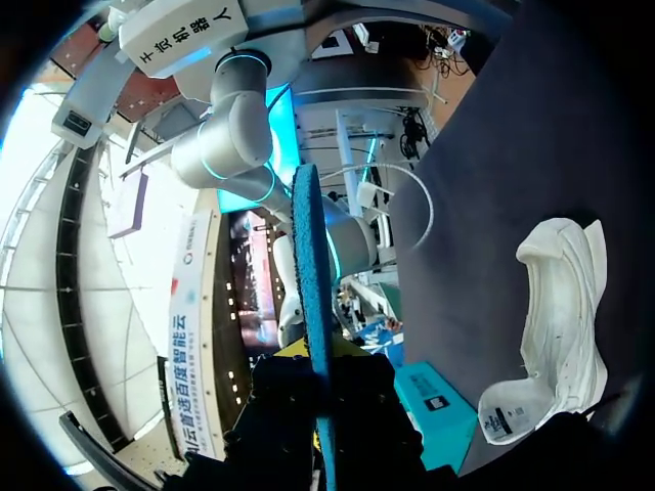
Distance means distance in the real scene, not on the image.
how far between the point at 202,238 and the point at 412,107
20.0 ft

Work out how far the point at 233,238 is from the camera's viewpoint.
21.7 ft

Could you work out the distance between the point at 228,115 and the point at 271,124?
4.3 ft

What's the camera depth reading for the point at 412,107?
5.7 ft

